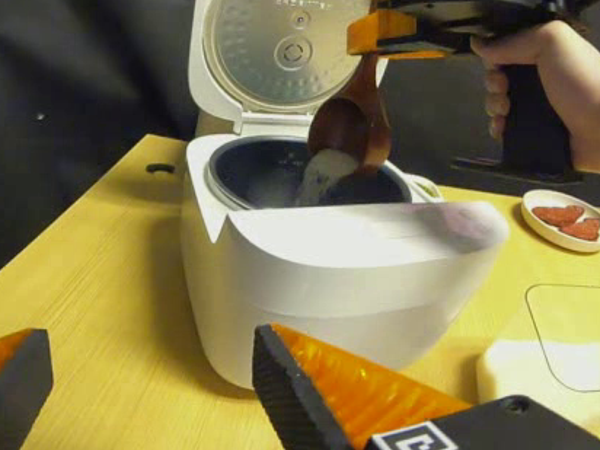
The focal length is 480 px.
Question: How much deeper does the spot at (275,53) sit in the image than the spot at (386,353) (millimetres)? Answer in a sentence.
Answer: That's about 98 mm.

Question: Which one is more distant from the lens: the spot at (41,198) or the spot at (197,389)? Answer in a sentence.
Answer: The spot at (41,198) is further.

Question: Depth to the spot at (64,207), please. [millimetres] Tell me briefly.
Answer: Looks like 965 mm.

Question: Need depth of the spot at (409,117) from the camera. [millimetres] Tell me briefly.
Answer: About 887 mm.

Question: Estimate the distance between the camera and the spot at (492,80). [millimetres] Tell me briefly.
Answer: Maybe 279 mm.

